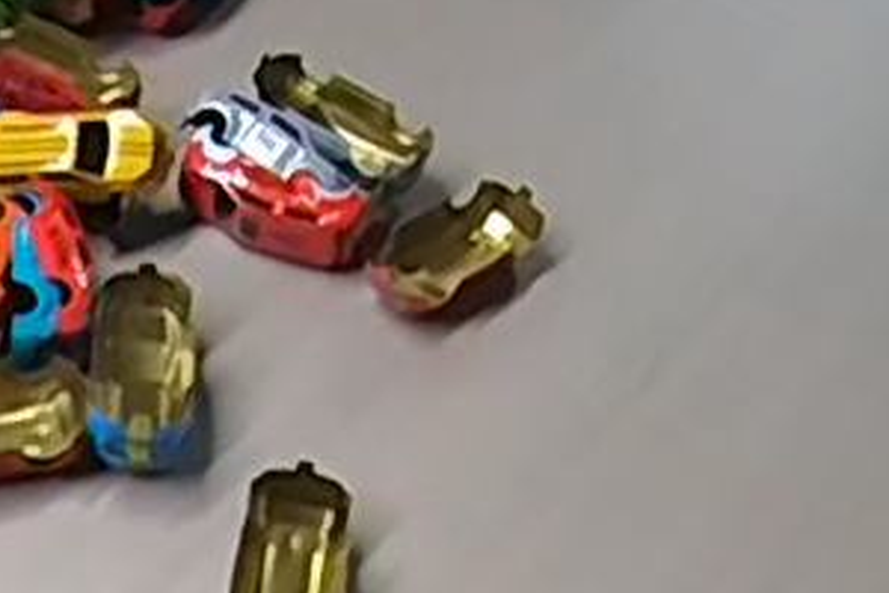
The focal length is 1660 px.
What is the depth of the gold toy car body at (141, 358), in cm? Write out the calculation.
Opposite edges: (141, 264), (159, 476)
Actual size: about 6.2 cm
Size in pixels = sqrt((159 - 141)^2 + (476 - 264)^2) = 213 px
Distance = focal length * actual size / size in pixels = 1660 * 6.2 / 213 = 48.3 cm
